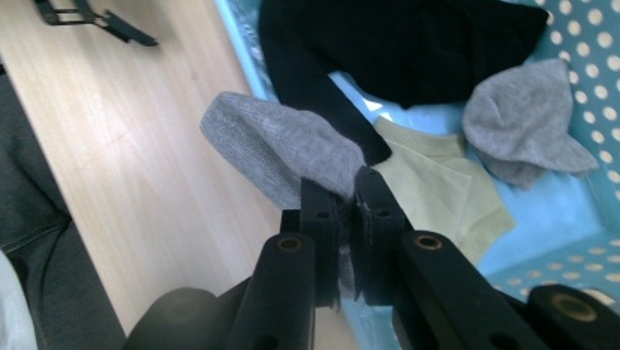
The pale yellow-green sock located at (442, 189) sits 0.239m from the camera.
The scene depth at the black garment located at (397, 39) is 0.237m.
The point at (39, 216) is at a depth of 0.386m.
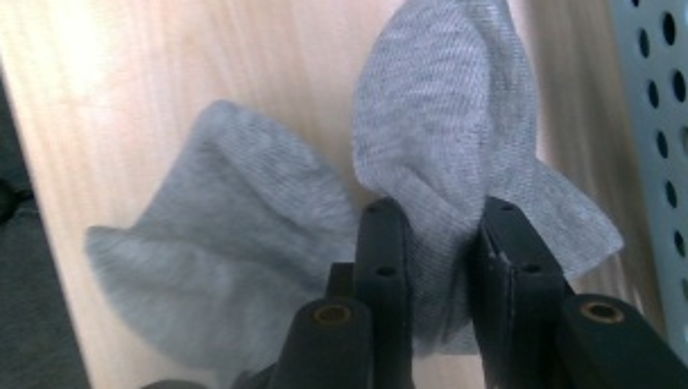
The point at (453, 186) sits 0.094m from the camera.
The scene depth at the point at (186, 1) is 0.179m.
The point at (200, 98) is at a depth of 0.180m.
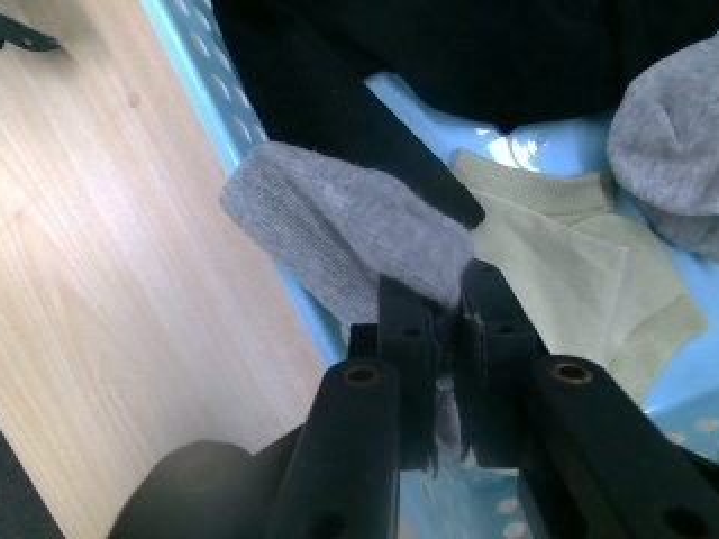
The pale yellow sock located at (578, 270) sits 0.196m from the camera.
The scene depth at the point at (140, 457) is 0.257m.
The point at (340, 176) is at a depth of 0.103m.
